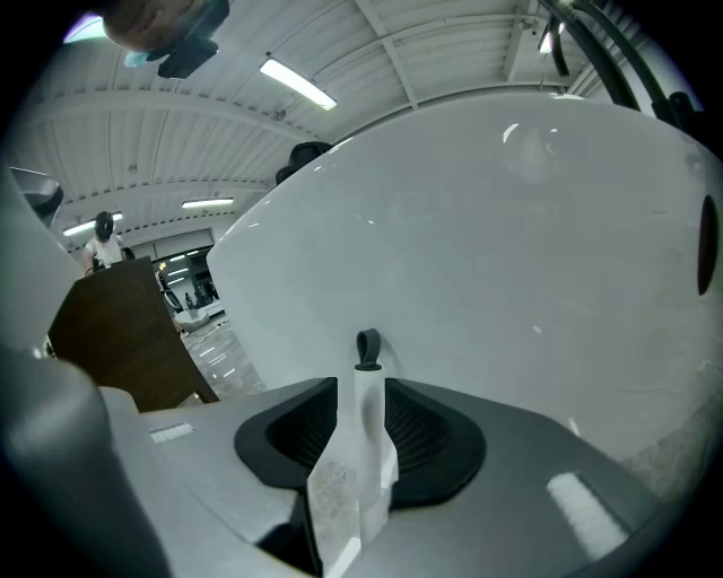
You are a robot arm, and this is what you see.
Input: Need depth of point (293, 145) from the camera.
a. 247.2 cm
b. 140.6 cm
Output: a.
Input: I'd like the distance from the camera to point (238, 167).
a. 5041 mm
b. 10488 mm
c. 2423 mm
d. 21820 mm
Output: c.
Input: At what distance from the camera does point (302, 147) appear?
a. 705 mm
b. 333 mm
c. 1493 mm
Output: a.
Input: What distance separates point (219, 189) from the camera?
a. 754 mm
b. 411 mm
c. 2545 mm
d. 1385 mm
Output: c.
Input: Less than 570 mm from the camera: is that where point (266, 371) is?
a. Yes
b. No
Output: a.
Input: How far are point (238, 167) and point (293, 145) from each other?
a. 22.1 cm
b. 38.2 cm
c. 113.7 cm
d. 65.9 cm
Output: c.
